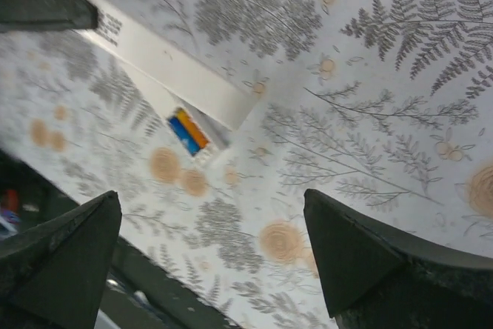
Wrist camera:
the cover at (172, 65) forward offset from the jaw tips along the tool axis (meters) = 0.100
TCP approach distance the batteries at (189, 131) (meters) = 0.133
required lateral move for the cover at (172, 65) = left
